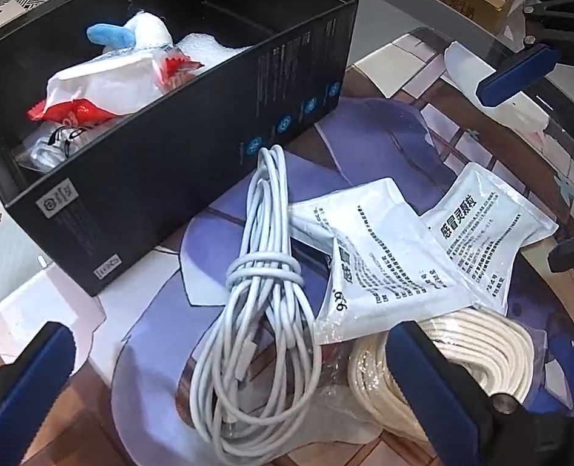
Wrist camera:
what's the real distance point (9, 302) to point (277, 264)
Report lengths in inches. Tell me briefly.
Around 5.1 inches.
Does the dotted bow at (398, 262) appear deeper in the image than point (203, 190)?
The camera can't see the dotted bow from here.
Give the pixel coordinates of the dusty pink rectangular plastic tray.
This photo doesn't show any dusty pink rectangular plastic tray.
Point (93, 448) is how far from the camera in inches? Tell me briefly.
Its depth is about 4.6 inches.
Which one's nearer, the black box at (173, 152) or point (440, 206)? Tell me briefly.
The black box at (173, 152) is closer to the camera.
